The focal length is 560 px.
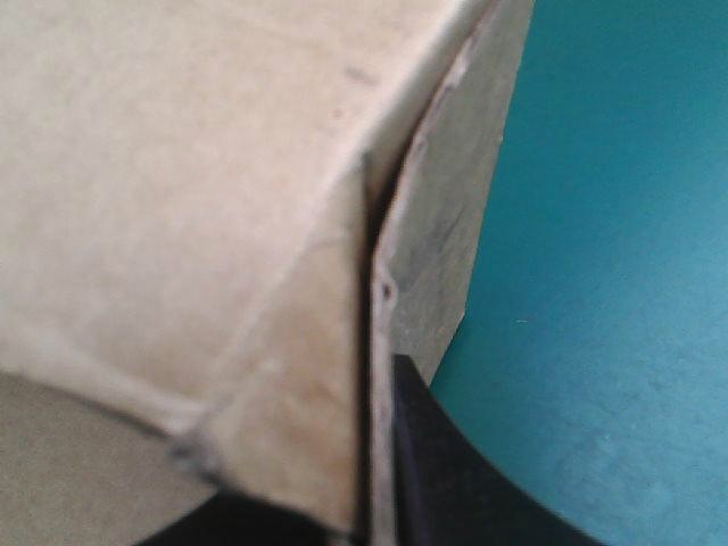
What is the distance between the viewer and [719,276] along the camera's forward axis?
0.723ft

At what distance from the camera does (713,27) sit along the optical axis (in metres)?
0.275

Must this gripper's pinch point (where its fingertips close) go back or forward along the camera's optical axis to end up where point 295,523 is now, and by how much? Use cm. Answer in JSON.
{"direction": "back", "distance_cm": 5.9}

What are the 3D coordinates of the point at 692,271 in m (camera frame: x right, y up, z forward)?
(0.130, -0.010, 0.224)

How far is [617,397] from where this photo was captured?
0.211 metres

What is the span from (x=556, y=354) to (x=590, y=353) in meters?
0.013

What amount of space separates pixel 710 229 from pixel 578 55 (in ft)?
0.376

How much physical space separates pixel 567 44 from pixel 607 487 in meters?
0.216

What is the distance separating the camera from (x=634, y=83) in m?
0.274

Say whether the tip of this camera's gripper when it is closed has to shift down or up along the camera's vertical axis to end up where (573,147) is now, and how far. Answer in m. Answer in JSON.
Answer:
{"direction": "up", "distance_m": 0.079}

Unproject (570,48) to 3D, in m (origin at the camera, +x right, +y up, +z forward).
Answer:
(0.108, 0.104, 0.296)

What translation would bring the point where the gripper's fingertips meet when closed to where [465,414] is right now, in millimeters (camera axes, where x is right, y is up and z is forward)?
(39, -34, 101)

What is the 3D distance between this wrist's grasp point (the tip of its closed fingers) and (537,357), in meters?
0.125

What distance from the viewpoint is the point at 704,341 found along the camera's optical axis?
0.211m

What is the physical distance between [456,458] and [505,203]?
0.648 ft

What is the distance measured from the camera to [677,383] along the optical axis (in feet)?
0.680

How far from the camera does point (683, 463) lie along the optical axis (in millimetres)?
195

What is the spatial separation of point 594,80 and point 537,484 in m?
0.193

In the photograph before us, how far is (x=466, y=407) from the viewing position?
0.735 ft

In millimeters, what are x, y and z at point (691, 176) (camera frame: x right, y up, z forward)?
(140, 30, 243)

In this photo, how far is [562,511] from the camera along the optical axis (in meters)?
0.199

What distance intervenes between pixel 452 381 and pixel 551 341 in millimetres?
43
